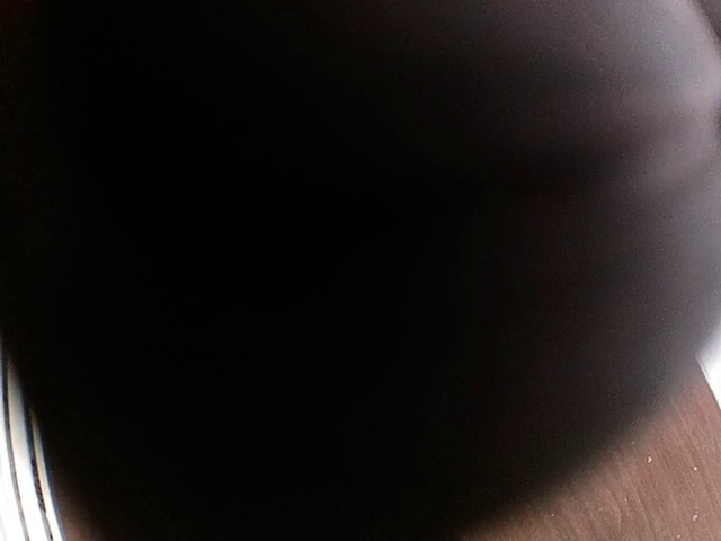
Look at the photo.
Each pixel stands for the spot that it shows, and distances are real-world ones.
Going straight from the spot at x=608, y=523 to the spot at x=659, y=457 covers four inches.
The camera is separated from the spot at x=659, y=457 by twelve inches.
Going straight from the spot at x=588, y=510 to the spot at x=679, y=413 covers seven inches.
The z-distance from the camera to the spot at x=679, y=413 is thirteen inches.
